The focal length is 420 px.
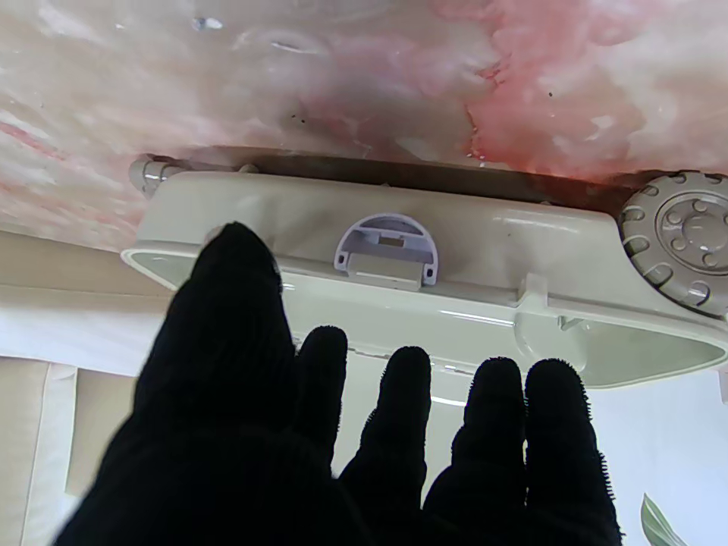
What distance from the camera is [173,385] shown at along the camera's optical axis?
0.059 meters

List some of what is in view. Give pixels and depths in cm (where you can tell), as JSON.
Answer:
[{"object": "ribbed wheel", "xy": [701, 239]}, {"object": "small pale latch", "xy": [386, 251], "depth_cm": 15.1}]

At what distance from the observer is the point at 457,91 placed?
158 mm

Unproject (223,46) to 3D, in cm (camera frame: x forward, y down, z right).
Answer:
(15.7, -8.7, -5.4)

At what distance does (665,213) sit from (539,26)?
87 mm

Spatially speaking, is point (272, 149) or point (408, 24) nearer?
point (408, 24)

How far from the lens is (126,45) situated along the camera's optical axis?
6.47 inches

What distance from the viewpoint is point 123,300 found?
463 mm

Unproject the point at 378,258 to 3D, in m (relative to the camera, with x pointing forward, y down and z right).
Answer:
(0.148, -0.005, 0.005)

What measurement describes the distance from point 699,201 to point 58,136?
1.056 feet

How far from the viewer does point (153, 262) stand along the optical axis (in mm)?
198

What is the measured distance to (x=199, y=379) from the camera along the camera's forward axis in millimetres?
60

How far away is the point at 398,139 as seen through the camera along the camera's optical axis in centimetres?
18.9

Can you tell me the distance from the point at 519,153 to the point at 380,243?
80mm

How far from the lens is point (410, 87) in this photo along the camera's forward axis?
15.9 centimetres

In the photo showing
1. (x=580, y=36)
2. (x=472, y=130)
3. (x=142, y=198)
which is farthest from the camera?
(x=142, y=198)

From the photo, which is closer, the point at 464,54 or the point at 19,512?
the point at 464,54

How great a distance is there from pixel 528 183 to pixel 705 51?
0.273 feet
